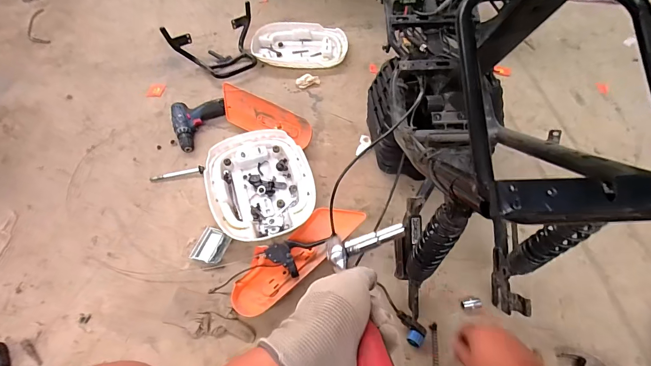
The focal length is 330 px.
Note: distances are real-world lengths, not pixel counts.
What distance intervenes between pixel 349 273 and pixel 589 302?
29.09 inches

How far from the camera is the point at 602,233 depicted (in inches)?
32.72

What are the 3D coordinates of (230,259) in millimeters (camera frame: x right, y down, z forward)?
(-227, 182, 789)

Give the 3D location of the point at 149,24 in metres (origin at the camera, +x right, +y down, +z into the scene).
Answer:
(-0.826, -0.744, 1.552)

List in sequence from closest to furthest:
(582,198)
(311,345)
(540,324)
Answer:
(311,345) < (582,198) < (540,324)

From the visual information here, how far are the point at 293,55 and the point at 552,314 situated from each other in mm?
1178

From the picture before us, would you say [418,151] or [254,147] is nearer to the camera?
[418,151]

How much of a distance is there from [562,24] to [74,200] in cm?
195.3

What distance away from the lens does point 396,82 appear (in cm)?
74.8

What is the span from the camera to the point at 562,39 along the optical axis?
1.432 metres

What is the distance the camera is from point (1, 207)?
2.888 feet

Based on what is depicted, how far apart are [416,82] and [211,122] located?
0.671 metres

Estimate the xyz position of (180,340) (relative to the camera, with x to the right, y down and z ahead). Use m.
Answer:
(-0.298, 0.324, 0.680)

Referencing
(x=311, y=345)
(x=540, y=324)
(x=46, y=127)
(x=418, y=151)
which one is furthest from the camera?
(x=46, y=127)

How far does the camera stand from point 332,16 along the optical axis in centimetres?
158.8

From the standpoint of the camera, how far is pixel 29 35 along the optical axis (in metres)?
1.557

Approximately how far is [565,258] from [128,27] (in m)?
1.894

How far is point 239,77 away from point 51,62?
2.762ft

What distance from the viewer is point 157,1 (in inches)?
68.73

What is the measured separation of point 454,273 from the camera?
0.765 m

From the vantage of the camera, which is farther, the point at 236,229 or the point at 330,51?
the point at 330,51

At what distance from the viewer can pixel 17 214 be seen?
870mm

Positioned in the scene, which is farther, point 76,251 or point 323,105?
point 323,105
